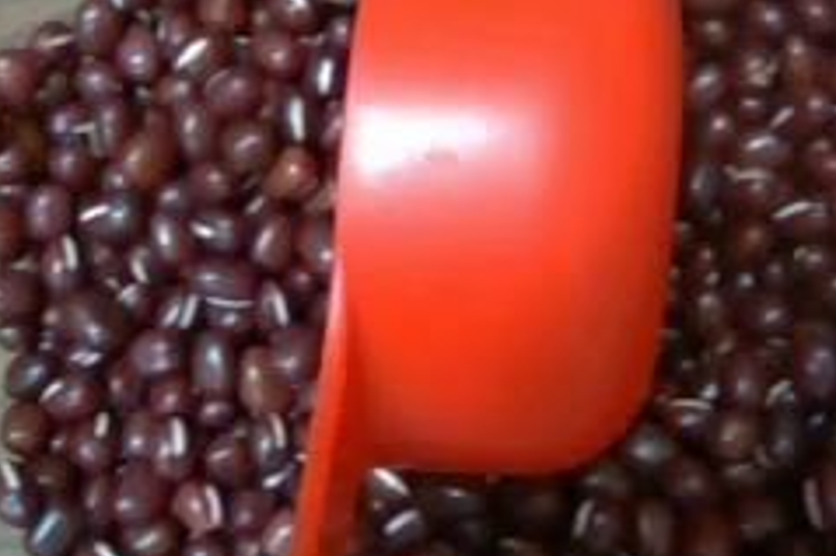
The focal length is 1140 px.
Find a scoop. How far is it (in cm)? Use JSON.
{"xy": [512, 92], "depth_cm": 9.7}
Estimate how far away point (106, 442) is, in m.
0.134
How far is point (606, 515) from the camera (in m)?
0.126
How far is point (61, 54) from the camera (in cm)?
13.9
